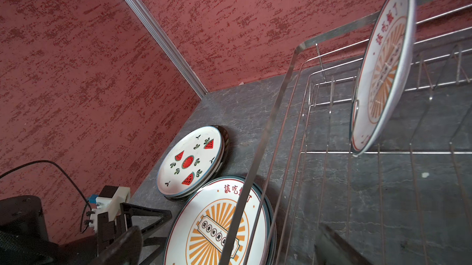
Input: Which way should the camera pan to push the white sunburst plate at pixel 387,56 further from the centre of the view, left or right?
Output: Left.
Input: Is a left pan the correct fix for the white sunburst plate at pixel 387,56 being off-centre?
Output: No.
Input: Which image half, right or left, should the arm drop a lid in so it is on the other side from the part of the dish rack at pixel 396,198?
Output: Left.
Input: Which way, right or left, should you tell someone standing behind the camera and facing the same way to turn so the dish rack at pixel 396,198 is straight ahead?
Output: Right.
